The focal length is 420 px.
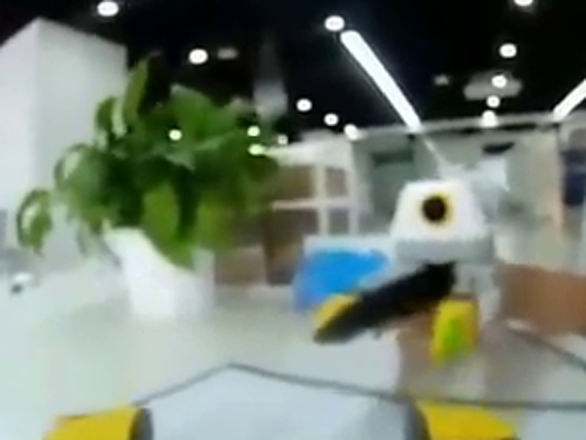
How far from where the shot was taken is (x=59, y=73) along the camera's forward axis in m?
2.934

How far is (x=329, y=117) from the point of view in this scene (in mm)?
5401

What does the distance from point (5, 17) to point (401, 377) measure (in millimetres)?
4090

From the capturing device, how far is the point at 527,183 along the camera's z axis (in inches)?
189.05

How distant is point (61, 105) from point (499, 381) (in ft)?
11.433

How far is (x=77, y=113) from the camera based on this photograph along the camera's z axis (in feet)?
10.203

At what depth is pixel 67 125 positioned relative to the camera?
9.870 feet

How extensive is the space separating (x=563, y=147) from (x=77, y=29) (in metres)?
5.521

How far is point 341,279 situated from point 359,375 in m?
0.226

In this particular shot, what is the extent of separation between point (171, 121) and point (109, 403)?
407mm

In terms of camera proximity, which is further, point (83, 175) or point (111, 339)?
point (83, 175)

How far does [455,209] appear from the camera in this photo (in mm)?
309

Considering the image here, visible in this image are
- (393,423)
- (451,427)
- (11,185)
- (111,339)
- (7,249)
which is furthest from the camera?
(11,185)

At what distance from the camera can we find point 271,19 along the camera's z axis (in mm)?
3735

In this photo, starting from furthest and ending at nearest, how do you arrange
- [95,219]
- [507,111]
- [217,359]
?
[507,111], [95,219], [217,359]

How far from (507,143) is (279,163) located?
5061mm

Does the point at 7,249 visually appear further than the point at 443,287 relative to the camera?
Yes

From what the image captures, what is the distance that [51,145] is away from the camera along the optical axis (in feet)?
9.427

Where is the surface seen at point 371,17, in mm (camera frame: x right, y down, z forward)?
(759, -1922, 3730)

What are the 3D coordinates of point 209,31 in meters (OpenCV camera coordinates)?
(-0.801, -1.828, 3.828)

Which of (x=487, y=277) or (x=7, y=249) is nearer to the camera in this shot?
(x=487, y=277)

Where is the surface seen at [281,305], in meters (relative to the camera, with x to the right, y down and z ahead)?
(-0.016, 0.119, 0.597)

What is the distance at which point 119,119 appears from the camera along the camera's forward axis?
0.538 meters
